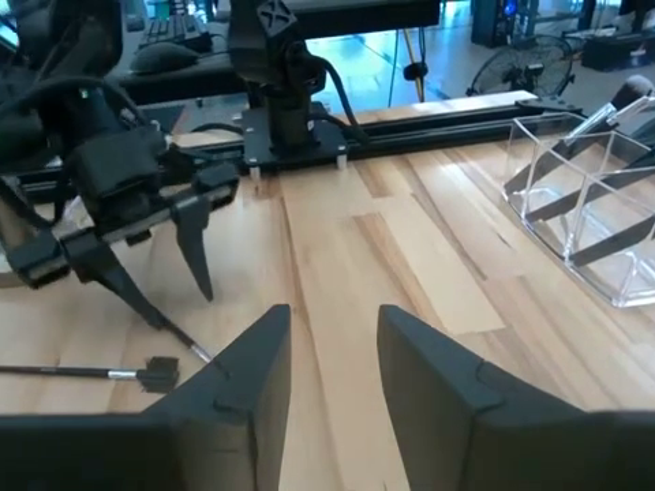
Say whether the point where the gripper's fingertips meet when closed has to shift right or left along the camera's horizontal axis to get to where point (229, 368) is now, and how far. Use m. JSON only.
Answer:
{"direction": "left", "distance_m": 0.018}

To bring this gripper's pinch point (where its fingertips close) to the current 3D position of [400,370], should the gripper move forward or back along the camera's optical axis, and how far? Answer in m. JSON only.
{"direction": "back", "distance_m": 0.020}

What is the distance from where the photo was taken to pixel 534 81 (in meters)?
2.53

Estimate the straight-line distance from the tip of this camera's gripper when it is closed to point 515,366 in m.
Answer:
0.22

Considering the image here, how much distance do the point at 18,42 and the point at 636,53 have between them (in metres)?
4.39

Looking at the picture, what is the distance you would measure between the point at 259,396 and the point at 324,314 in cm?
27.7

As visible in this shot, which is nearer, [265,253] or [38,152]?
[38,152]

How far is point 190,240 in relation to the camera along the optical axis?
0.33m

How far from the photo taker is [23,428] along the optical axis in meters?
0.03

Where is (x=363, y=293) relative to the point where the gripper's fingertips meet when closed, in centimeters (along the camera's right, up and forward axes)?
(2.5, -1.9, 24.4)

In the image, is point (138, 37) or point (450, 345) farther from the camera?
point (138, 37)

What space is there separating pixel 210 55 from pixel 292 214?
0.53 m

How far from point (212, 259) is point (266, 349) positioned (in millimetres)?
337

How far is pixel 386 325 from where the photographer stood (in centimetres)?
9.8

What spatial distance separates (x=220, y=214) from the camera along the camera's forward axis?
1.537ft

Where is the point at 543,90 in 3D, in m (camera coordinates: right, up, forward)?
(1.216, 0.874, 2.584)

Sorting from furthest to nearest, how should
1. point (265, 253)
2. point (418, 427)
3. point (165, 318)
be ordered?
point (265, 253) → point (165, 318) → point (418, 427)

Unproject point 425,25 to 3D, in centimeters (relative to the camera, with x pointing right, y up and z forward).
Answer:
(18.3, 41.6, 85.1)

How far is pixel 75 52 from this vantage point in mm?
293

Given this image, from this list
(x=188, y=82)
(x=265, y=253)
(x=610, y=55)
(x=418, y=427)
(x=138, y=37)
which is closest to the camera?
(x=418, y=427)

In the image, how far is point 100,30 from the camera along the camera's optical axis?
29.4cm

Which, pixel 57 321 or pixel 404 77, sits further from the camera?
pixel 404 77

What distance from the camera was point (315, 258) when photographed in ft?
1.29

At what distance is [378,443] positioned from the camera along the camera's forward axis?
0.816 feet

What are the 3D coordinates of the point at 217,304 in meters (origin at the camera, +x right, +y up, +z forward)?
(-0.089, -0.048, 0.350)

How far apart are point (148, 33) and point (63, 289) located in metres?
0.78

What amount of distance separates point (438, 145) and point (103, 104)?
0.41m
